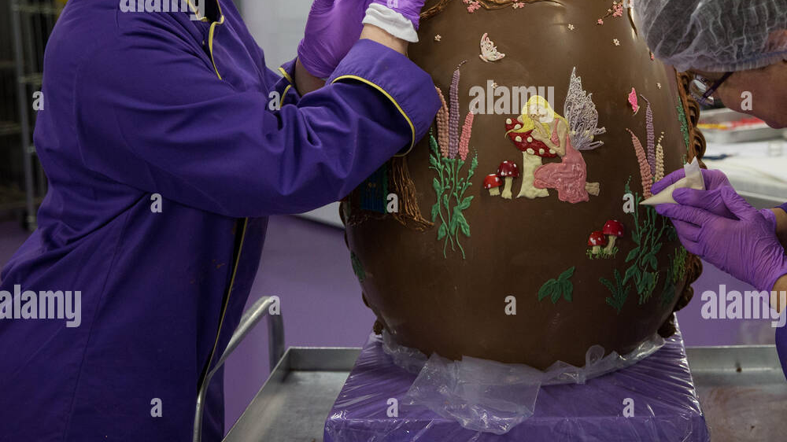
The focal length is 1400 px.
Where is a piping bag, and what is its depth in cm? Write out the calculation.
Location: (682, 183)
Endpoints: (641, 205), (700, 171)
Size in the image = √((700 - 641)² + (205 - 171)²) = 68 px
Real size ≈ 7.5 cm
Depth = focal length · real size / size in the image = 1400 · 7.5 / 68 = 154.4 cm
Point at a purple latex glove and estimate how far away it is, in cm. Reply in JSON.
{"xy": [729, 235], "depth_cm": 156.1}
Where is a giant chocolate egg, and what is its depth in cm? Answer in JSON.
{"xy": [529, 135], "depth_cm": 154.7}
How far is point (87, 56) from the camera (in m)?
1.450
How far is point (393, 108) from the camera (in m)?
1.510
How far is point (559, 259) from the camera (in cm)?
155.6
